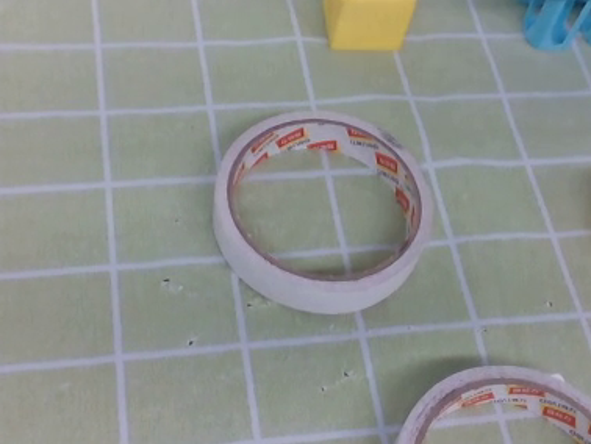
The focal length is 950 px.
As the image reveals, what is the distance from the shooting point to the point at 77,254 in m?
0.41

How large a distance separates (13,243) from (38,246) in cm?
1.0

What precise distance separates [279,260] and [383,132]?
8.1 centimetres

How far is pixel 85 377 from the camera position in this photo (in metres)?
0.38

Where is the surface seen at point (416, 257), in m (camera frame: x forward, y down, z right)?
(0.413, 0.015, 0.053)

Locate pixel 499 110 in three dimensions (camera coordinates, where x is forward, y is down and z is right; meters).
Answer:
(0.491, -0.058, 0.106)

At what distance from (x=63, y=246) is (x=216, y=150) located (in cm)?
8.6

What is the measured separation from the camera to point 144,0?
504mm

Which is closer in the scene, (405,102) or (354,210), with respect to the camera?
(354,210)

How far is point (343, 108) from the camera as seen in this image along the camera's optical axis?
478 millimetres

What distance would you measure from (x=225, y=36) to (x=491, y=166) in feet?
0.50

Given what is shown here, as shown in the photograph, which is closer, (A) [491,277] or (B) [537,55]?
(A) [491,277]

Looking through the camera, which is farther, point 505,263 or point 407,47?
point 407,47

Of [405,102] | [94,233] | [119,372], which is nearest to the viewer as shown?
[119,372]

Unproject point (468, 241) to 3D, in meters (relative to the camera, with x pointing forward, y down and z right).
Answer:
(0.441, 0.009, 0.081)

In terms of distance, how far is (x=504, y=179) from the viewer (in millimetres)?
466

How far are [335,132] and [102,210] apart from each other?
11.4cm

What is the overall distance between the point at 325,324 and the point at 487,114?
155 mm

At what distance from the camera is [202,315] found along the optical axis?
0.40m

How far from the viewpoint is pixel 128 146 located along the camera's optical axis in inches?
17.60

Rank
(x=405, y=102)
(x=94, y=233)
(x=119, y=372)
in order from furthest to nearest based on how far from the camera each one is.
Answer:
(x=405, y=102)
(x=94, y=233)
(x=119, y=372)

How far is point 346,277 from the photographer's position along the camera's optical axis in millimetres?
401

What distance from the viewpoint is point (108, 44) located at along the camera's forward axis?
482 millimetres
